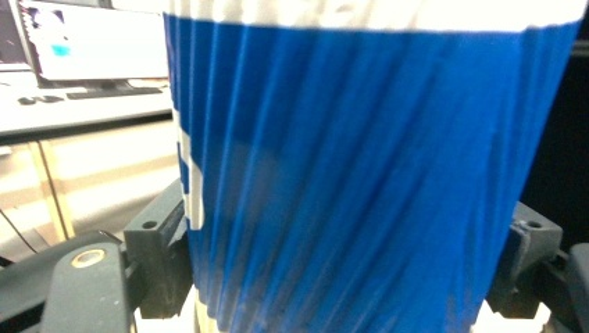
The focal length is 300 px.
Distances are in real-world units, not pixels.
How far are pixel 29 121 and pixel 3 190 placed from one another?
0.395 meters

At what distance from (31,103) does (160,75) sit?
630mm

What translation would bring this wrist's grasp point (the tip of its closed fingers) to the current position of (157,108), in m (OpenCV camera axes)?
(-0.585, -0.250, 1.144)

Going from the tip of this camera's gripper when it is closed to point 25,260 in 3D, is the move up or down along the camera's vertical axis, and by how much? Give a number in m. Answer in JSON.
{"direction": "down", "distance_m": 0.246}

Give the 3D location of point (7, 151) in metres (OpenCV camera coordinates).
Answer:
(-1.104, -0.057, 1.150)

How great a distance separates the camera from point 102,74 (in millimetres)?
1546

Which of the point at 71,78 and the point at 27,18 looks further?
the point at 71,78

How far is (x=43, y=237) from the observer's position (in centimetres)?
131.5

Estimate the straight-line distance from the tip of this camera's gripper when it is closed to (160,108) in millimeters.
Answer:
1300

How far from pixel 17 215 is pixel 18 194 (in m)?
0.089

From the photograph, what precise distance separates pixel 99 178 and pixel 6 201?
0.335 metres

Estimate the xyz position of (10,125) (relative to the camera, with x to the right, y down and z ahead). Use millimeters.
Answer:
(-887, -129, 933)

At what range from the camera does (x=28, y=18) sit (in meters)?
1.328

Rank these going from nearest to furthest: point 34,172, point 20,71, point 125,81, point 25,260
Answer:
point 25,260 < point 34,172 < point 20,71 < point 125,81

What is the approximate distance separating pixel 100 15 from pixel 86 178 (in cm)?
80.0

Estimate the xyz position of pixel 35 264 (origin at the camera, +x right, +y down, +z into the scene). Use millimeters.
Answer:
(-689, 259, 794)

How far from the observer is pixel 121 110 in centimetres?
121.4

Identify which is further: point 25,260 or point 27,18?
point 27,18

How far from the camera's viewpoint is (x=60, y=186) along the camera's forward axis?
1.323 metres

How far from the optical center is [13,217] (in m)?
1.220

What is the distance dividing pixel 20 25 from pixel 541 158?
212.0cm

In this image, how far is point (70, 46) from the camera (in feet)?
4.711

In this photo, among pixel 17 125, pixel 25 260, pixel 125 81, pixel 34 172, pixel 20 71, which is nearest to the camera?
pixel 25 260

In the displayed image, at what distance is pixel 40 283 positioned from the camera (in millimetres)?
733

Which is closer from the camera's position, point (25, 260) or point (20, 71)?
point (25, 260)

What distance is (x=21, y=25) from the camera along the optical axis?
4.330 ft
